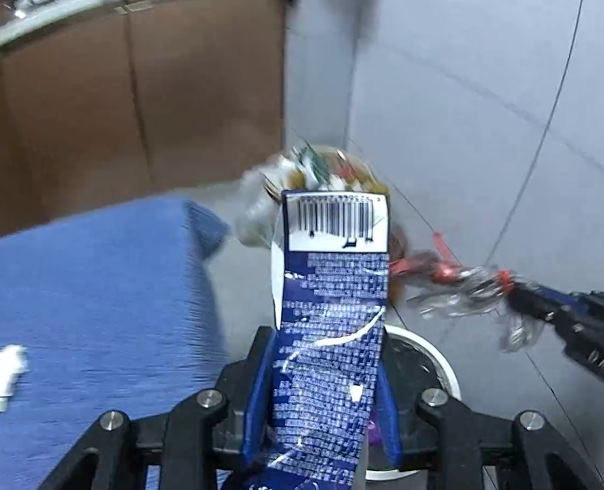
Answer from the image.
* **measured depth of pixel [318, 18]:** 67.9 cm
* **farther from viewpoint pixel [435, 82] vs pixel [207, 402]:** pixel [435, 82]
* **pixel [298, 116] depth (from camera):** 89.4 cm
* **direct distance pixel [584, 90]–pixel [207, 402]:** 44.5 cm
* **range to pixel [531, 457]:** 4.6 cm
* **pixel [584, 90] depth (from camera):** 24.5 cm
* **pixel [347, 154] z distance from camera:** 89.3 cm
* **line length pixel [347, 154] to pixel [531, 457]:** 90.2 cm
